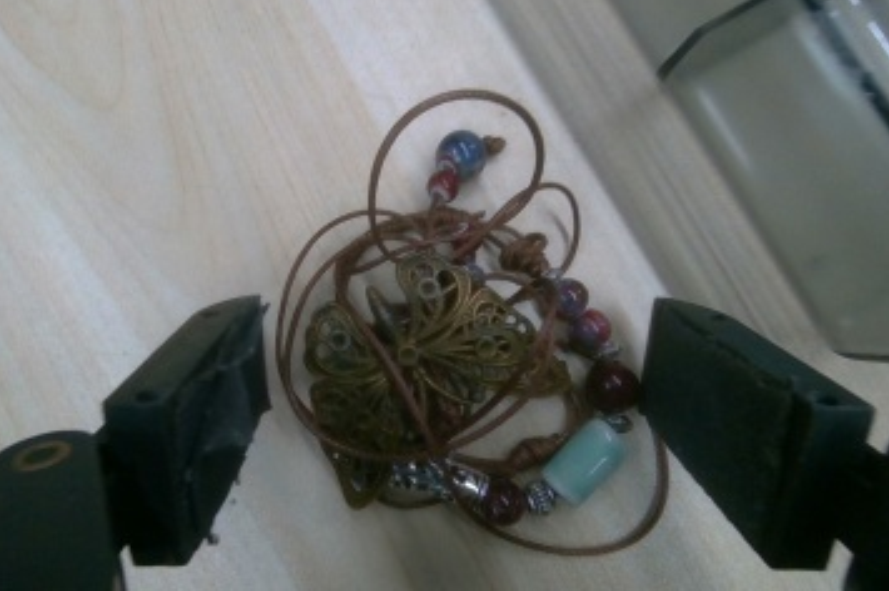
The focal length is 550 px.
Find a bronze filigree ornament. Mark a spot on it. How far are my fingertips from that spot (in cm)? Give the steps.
Where the fingertips would meet: pixel (445, 322), depth ≈ 11.2 cm
Bronze filigree ornament: pixel (431, 359), depth ≈ 9.7 cm
Forward = object depth - fingertip depth = 9.7 - 11.2 = -1.5 cm
Right of the fingertips ≈ -0.4 cm
Down from the fingertips ≈ 0.6 cm
Distance = √(forward² + right² + down²) = √((-1.5)² + (-0.4)² + 0.6²) = 1.7 cm
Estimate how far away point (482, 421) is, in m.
0.106
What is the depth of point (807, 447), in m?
0.058
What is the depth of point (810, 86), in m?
0.076
